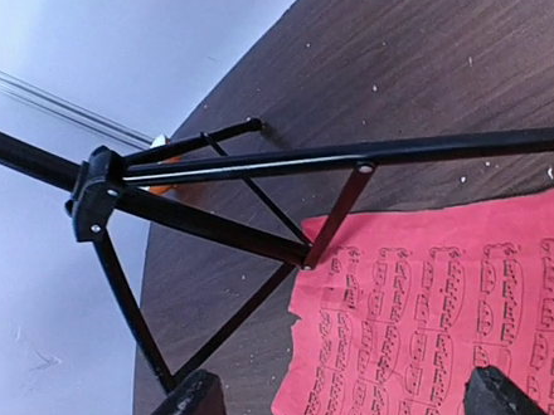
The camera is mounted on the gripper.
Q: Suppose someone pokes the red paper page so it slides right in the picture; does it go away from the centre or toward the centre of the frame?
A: away from the centre
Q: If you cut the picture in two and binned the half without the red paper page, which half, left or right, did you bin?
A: left
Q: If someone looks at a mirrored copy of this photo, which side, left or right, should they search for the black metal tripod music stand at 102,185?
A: right
